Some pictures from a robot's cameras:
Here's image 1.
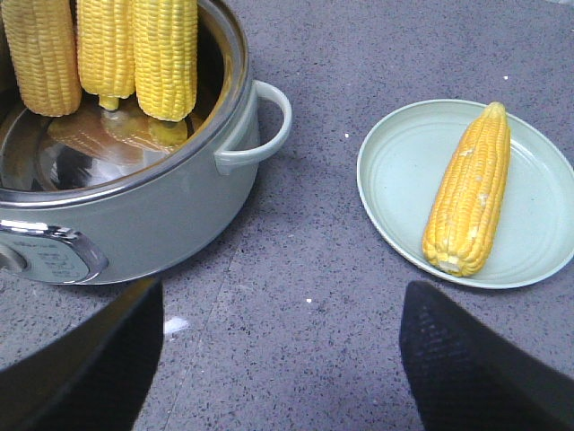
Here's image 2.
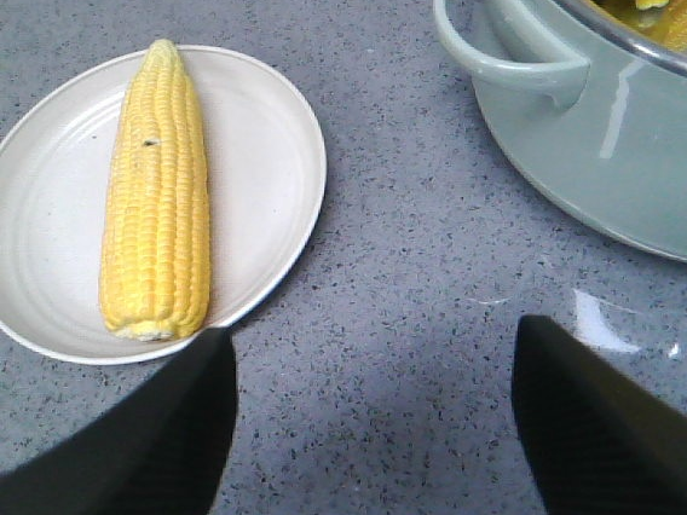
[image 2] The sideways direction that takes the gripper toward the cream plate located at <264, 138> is left.
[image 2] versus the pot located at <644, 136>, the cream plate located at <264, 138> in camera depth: farther
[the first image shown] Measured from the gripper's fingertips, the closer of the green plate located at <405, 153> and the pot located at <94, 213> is the pot.
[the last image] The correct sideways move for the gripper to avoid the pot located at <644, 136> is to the left.
